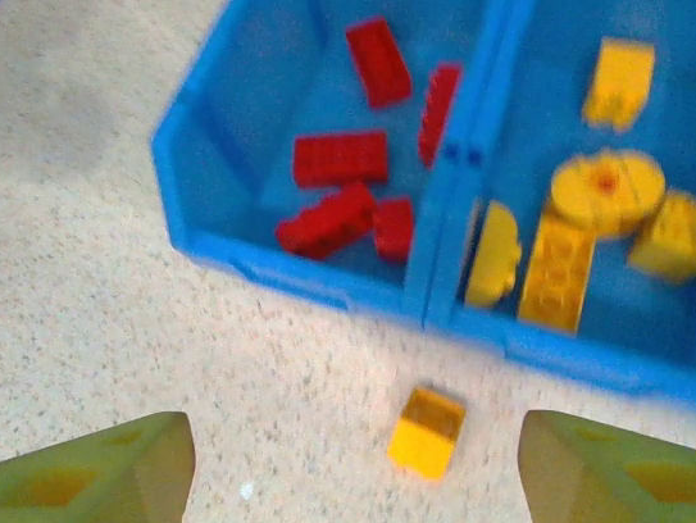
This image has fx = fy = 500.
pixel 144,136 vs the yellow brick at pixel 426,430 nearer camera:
The yellow brick at pixel 426,430.
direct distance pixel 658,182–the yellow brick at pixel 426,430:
0.191 meters.
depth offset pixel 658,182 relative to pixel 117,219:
-0.090 meters.
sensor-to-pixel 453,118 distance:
0.229 meters.
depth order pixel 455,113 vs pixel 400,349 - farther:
Pixel 400,349.
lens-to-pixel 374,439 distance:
0.292 meters.
